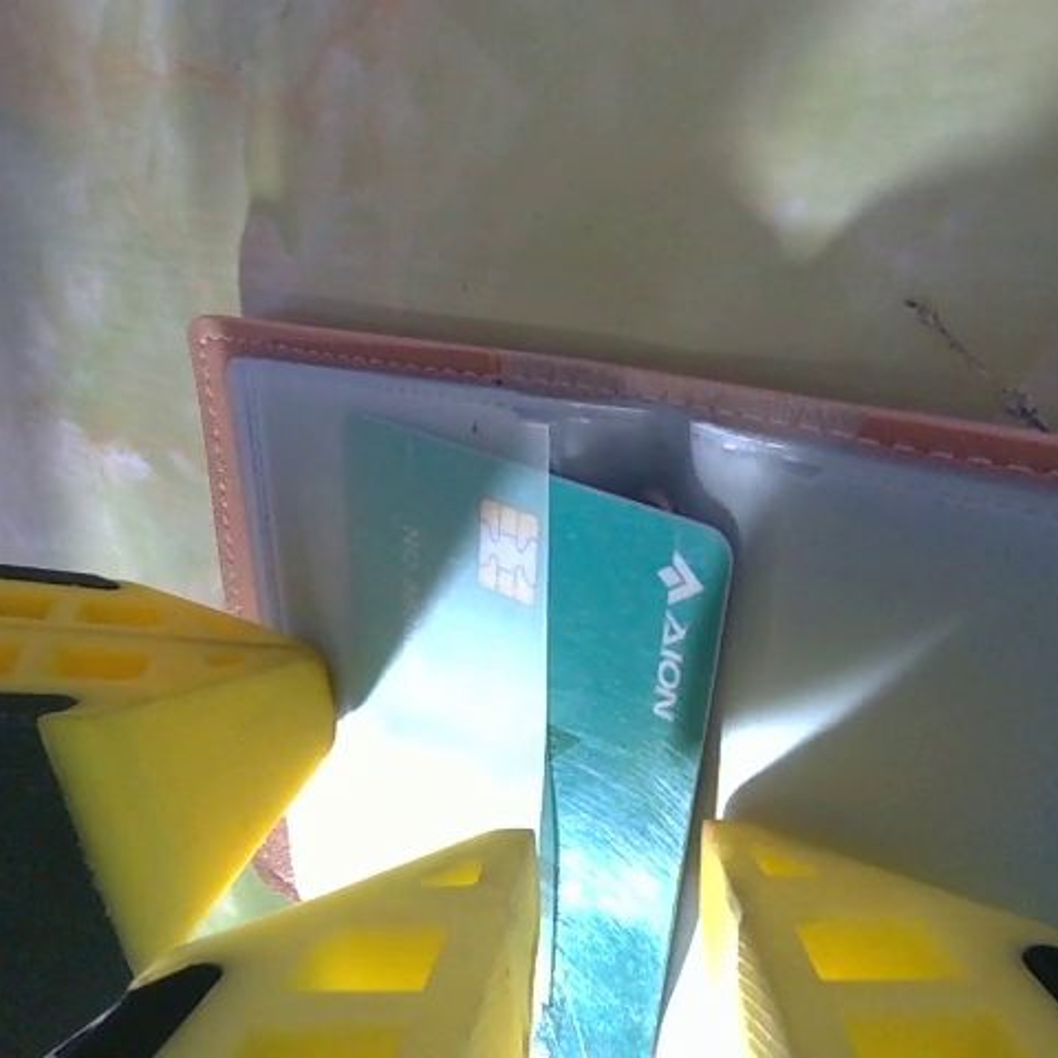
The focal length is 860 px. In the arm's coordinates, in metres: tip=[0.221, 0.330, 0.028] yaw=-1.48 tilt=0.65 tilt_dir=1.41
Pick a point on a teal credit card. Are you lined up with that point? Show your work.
Teal credit card: pixel (638, 574)
Going straight down, the gripper lands at: (657, 832)
Offset right in the picture ≈ -0.001 m
Offset up in the picture ≈ 0.032 m
Picture right, in the arm's axes = (cos(yaw), sin(yaw)) = (cos(-1.48), sin(-1.48)) = (0.091, -0.996)
Picture up, in the arm's axes = (-sin(yaw), cos(yaw)) = (0.996, 0.091)
Move = offset right × picture right + offset up × picture up = -0.001 × (0.091, -0.996) + 0.032 × (0.996, 0.091) = (0.032, 0.004) m
New position = tip + move = (0.221, 0.330) + (0.032, 0.004) = (0.253, 0.334) m
Distance to move = √(0.032² + 0.004²) = 0.032 m
Lined up (within 0.02 m)? 0.032 ≥ 0.02, so no
